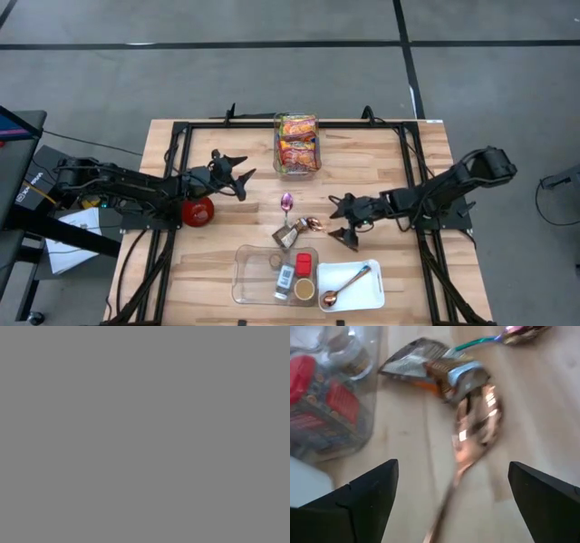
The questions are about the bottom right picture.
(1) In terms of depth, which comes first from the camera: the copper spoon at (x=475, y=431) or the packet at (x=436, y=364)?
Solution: the copper spoon
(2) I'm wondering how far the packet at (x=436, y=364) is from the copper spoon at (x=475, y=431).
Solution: 73 mm
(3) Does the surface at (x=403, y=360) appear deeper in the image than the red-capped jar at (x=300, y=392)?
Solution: yes
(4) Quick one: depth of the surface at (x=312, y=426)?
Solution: 169 mm
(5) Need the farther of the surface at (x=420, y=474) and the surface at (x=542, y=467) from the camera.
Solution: the surface at (x=420, y=474)
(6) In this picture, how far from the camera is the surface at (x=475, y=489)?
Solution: 151 mm
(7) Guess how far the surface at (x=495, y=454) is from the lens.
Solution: 159 mm
